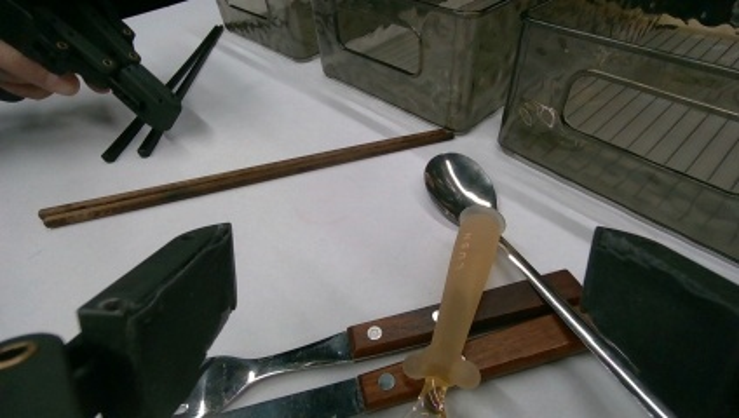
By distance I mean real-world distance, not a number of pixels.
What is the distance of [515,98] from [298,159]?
5.05 inches

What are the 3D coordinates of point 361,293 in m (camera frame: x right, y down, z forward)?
(-0.003, 0.037, 0.167)

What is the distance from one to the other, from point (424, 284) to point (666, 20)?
1.168 feet

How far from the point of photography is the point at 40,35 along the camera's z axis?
21.2 cm

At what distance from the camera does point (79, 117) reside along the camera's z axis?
1.008 feet

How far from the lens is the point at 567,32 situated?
16.5 cm

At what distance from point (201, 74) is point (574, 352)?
0.355 m

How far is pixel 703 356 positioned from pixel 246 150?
0.796 ft

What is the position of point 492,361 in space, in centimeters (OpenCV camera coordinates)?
(4.5, 5.4, 13.5)

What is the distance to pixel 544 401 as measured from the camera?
0.132m

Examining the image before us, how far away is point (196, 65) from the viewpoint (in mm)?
354

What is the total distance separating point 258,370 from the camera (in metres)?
0.145

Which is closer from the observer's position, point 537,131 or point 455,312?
point 455,312

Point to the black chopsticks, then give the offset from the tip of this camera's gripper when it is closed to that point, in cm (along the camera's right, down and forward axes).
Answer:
[189,77], offset (-16.9, -12.7, 22.3)

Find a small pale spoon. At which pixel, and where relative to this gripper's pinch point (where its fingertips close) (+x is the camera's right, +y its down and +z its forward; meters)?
(457, 295), offset (0.025, 0.024, 0.032)

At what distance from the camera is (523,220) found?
18.8 cm

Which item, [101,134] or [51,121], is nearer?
[101,134]

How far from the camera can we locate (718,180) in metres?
0.185

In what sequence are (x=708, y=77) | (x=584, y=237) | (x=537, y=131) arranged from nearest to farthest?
(x=708, y=77)
(x=584, y=237)
(x=537, y=131)
